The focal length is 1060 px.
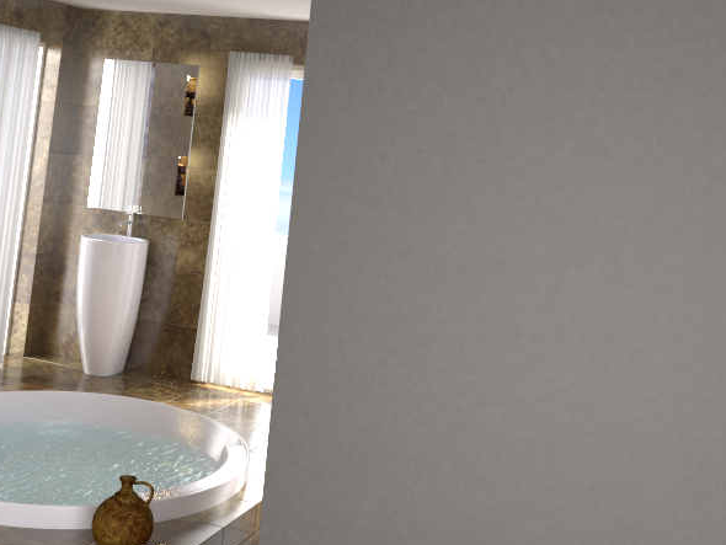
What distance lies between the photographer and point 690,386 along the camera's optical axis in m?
2.81

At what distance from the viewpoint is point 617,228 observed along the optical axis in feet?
9.28

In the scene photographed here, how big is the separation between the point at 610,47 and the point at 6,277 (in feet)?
17.9

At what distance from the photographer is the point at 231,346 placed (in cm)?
739

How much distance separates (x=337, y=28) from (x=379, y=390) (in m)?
1.01

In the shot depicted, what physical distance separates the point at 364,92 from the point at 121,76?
4932 millimetres

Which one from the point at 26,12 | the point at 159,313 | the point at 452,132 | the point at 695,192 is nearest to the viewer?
the point at 695,192

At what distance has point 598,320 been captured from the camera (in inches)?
113

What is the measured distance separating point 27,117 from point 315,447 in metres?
4.79

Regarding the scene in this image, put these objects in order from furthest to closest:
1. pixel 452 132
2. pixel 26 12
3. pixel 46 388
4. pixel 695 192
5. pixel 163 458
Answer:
pixel 26 12 → pixel 46 388 → pixel 163 458 → pixel 452 132 → pixel 695 192

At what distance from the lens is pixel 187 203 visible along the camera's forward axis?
24.5 ft

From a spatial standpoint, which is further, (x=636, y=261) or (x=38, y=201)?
(x=38, y=201)

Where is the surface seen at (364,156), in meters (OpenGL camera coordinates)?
(0.01, 0.32, -3.02)

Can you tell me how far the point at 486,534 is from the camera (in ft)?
9.88

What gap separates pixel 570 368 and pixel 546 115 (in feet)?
2.14

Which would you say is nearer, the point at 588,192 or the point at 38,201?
the point at 588,192

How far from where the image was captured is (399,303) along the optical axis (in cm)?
303

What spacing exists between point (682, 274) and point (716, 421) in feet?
1.16

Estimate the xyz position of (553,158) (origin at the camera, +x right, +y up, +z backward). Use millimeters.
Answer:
(506, 301, -2860)

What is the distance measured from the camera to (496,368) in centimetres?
296

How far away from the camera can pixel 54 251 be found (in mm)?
7819

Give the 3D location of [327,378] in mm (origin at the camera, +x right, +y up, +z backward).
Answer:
(-99, -282, -3115)

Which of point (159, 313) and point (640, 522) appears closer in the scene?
point (640, 522)
